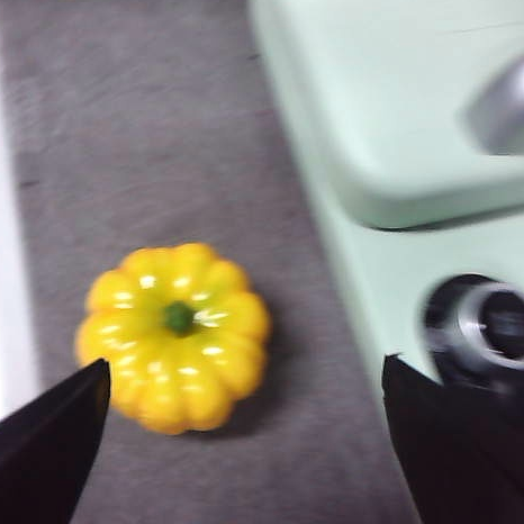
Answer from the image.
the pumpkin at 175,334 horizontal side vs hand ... Left
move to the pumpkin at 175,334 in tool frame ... Left by 1.2 inches, then down by 1.3 inches, then forward by 3.0 inches
